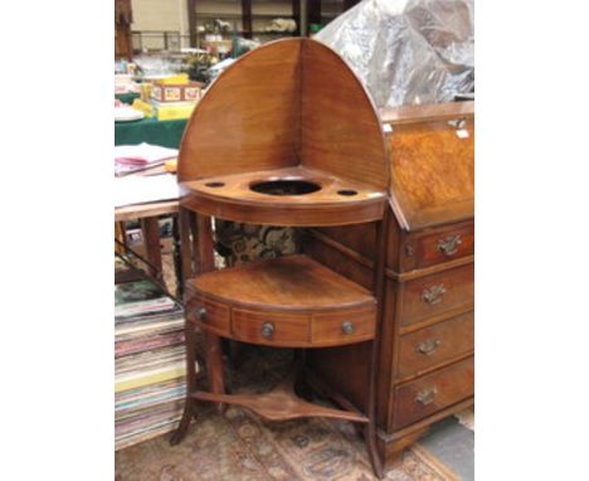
How far would I have to move to get from the walnut bureau at (414, 278) to the wooden shelf top at (286, 199) in a straight line? Answer in centimeters. Return JSON. -> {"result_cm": 44}
Figure out the length of the circular basin cutout at (285, 186). Answer in centimeters. Return JSON. -> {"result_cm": 21}
What's the biggest dimension of the corner wash stand at (350, 243)? Answer in centimeters. Return JSON. -> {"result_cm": 125}
The walnut bureau at (414, 278) length? Answer in centimeters. Return JSON. -> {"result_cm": 104}
Now find how far the corner wash stand at (350, 243) is from the circular basin cutout at (285, 186). Answer in centimeters. Return JSON. -> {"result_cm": 26}
